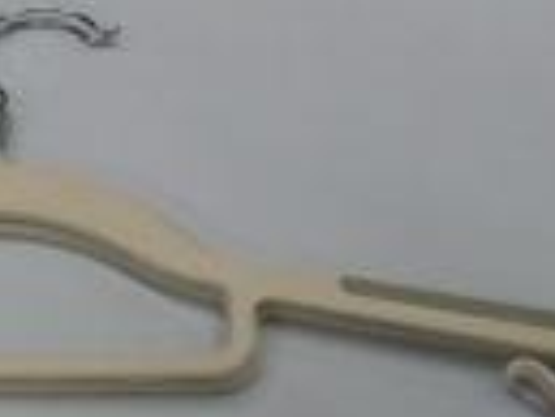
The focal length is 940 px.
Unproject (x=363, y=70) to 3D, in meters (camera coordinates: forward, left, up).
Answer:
(0.319, -0.028, 0.047)

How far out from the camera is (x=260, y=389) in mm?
237

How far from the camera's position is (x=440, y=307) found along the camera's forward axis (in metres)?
0.25

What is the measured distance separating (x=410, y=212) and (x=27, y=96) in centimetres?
13.0

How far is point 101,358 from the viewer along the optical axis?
238mm

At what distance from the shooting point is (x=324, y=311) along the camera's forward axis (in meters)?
0.25

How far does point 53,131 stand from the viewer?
294mm

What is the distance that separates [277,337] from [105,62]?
0.404 feet

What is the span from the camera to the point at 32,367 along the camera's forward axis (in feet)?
0.77

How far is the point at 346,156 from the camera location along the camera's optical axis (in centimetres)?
29.1

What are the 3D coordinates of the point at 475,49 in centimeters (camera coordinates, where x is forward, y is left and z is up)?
(32.7, -6.6, 5.5)

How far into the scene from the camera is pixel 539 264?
0.27m

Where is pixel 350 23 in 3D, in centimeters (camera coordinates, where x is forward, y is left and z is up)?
(33.5, -2.5, 6.6)

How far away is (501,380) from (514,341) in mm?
10

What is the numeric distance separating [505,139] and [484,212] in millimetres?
33

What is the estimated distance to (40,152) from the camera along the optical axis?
0.29 metres

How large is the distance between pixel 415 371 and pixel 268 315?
39 mm

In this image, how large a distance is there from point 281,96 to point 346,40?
37mm
